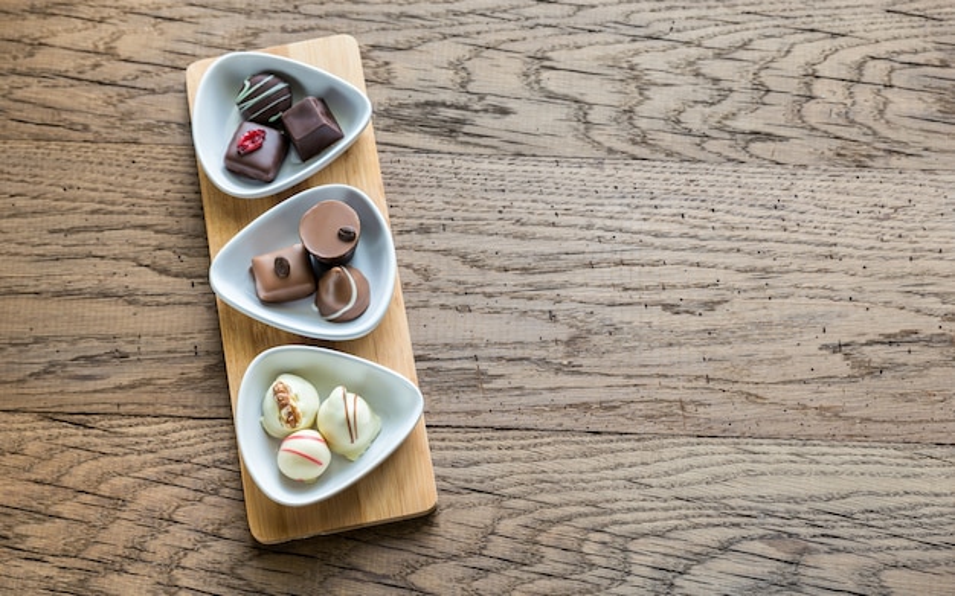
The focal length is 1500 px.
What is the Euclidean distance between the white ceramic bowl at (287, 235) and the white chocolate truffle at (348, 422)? 4 inches
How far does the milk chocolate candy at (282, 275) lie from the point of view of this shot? 31 inches
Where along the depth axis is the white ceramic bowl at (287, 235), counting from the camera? 32 inches
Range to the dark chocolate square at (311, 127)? 32 inches
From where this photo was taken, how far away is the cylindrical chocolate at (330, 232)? 31 inches
